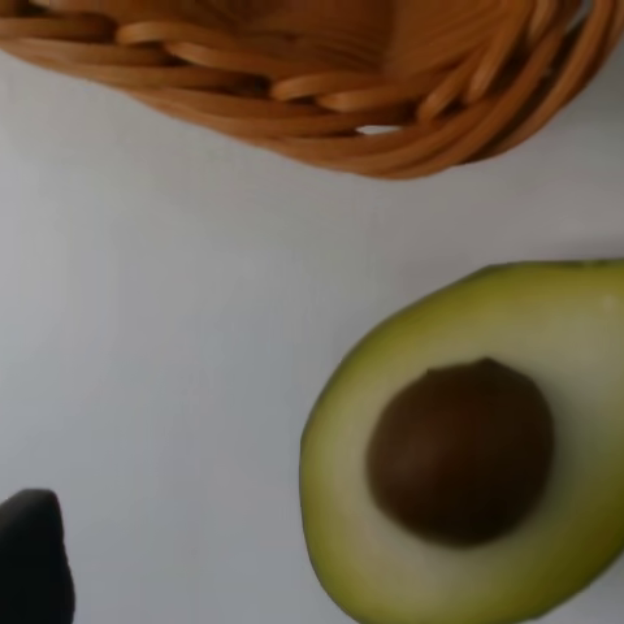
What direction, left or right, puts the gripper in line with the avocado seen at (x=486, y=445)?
With respect to the fingers, the avocado seen at (x=486, y=445) is located on the right.
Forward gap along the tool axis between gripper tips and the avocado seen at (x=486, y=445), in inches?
In the gripper's forward direction, the gap from the tips to the avocado seen at (x=486, y=445) measures 1.2 in.
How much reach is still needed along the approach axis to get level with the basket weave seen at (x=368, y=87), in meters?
The forward offset of the basket weave seen at (x=368, y=87) from the gripper's fingertips along the tool axis is 0.021 m.
